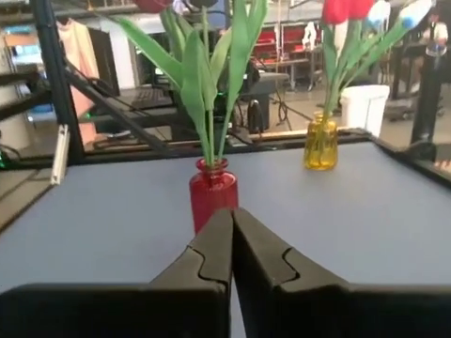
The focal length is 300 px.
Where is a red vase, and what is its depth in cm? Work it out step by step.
Pixel: (213, 183)
Edge pixels: (191, 196), (237, 193)
Size in the image = √((237 - 191)² + (196 - 193)²) = 46 px
Physical size ≈ 4.7 cm
Depth = focal length × physical size / size in the image = 300 × 4.7 / 46 = 30.7 cm
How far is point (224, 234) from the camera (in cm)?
8.1
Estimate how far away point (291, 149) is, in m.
0.74
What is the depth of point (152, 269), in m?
0.37
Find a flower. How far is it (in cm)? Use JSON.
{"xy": [412, 14], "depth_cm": 49.3}
